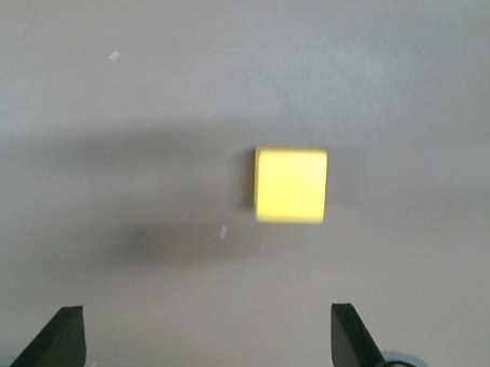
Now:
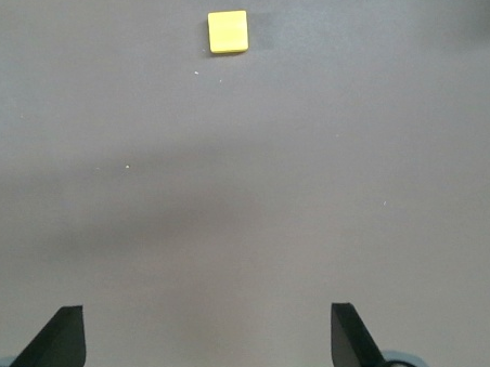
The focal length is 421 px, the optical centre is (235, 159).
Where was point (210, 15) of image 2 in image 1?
[263, 155]
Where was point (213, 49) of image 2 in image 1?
[261, 210]
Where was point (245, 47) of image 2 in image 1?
[321, 212]
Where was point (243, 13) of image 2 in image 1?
[322, 158]
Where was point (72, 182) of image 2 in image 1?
out of view
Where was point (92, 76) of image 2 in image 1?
[51, 220]
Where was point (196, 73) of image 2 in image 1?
[225, 232]
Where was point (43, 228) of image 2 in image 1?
out of view
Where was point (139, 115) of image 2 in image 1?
[122, 289]
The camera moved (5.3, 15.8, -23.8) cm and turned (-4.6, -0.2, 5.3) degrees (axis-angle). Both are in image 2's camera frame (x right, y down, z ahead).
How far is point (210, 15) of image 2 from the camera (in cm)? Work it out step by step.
Match in image 1: (263, 155)
Lens distortion: small
Corrected for the turn = (263, 155) rotated by (4.6, 0.2, -5.3) degrees = (263, 118)
Parallax in y = 118 - 15 = 103 px
Pixels from centre = 118 - 159 = -41 px
Depth = (focal length * move down - pixels from centre * move ahead) / parallax = (421 * 15.8 - (-41) * (-23.8)) / 103 = (6651.8 - 975.8) / 103 = 5676 / 103 = 55.1 cm
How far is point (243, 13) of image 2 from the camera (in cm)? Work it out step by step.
Match in image 1: (322, 158)
Lens distortion: small
Corrected for the turn = (322, 158) rotated by (4.6, 0.2, -5.3) degrees = (322, 116)
Parallax in y = 116 - 13 = 103 px
Pixels from centre = 116 - 159 = -43 px
Depth = (focal length * move down - pixels from centre * move ahead) / parallax = (421 * 15.8 - (-43) * (-23.8)) / 103 = (6651.8 - 1023.4) / 103 = 5628.4 / 103 = 54.6 cm
